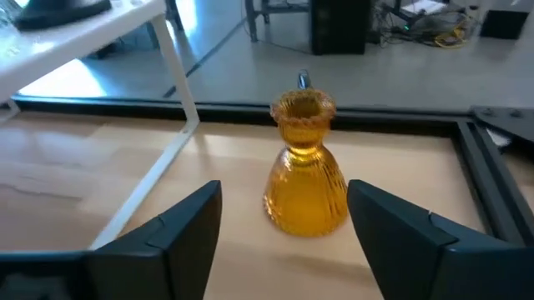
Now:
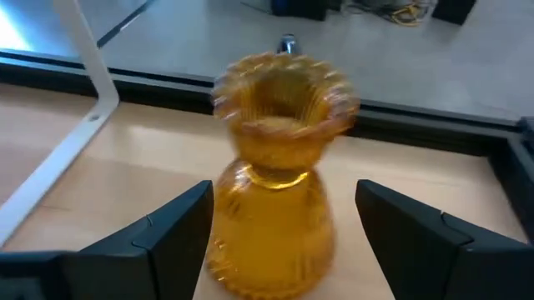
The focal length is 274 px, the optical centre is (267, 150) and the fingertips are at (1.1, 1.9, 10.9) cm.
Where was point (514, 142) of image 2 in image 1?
[461, 124]
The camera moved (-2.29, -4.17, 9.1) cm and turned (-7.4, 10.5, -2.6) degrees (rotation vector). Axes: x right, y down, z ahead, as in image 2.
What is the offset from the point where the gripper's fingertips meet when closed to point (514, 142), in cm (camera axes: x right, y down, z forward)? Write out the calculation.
Match in image 1: (461, 124)
Lens distortion: small
With the camera's turn undone = (461, 124) rotated by (7.4, -10.5, 2.6) degrees = (398, 99)
Disparity in x = 398 - 514 = -116 px
Pixels from centre = 398 - 267 = 131 px
Depth = (focal length * move right - pixels from centre * move ahead) / disparity = (274 * (-2.29) - 131 * 9.1) / (-116) = (-627.46 - 1192.1) / (-116) = -1819.56 / (-116) = 15.7 cm
Right of the camera ~ 14.4 cm
Down from the camera ~ -0.5 cm
Offset = (right, down, depth) - fingertips = (14.4, -0.5, 15.7) - (1.1, 1.9, 10.9) = (13.3, -2.4, 4.8) cm
Would the fingertips close on that exact spot? no
